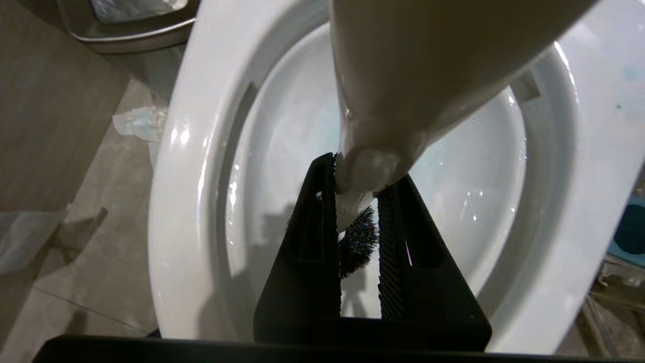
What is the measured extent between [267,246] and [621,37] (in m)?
0.365

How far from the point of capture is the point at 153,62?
1.419ft

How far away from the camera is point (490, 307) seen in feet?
0.927

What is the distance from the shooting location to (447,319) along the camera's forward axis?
7.1 centimetres

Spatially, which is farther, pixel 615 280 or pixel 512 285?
pixel 615 280

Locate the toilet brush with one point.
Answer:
(359, 241)

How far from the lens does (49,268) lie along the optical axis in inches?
24.87

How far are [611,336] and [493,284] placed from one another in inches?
21.62

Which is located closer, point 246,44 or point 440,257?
point 440,257

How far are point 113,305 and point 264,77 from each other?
1.951ft

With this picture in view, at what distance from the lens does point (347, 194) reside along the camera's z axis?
113 mm

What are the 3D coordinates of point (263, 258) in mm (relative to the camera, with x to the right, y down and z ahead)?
(-60, 81, 329)

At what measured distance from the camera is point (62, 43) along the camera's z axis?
1.646 ft

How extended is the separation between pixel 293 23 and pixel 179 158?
0.150 metres

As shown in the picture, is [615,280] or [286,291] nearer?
[286,291]

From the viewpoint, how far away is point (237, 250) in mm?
302

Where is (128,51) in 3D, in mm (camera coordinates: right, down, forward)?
(-235, -153, 391)

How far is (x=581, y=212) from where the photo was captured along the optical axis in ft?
0.863
